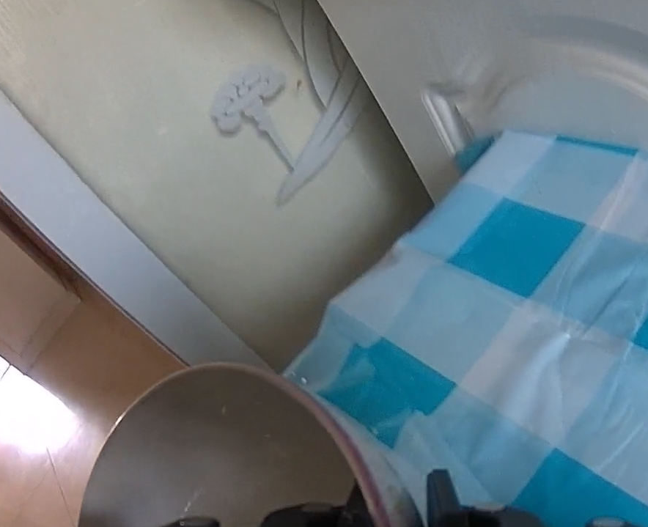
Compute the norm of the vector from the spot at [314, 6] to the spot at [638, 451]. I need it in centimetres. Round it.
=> Just about 46 centimetres.
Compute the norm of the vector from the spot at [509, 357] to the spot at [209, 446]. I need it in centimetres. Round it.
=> Just about 14 centimetres.
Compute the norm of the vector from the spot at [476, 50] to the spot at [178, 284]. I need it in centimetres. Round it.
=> Just about 30 centimetres.
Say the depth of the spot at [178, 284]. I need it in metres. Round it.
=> Roughly 0.46 metres from the viewpoint.
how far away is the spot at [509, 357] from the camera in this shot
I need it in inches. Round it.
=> Roughly 9 inches.
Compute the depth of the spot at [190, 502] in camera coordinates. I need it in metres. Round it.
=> Close to 0.16 metres.
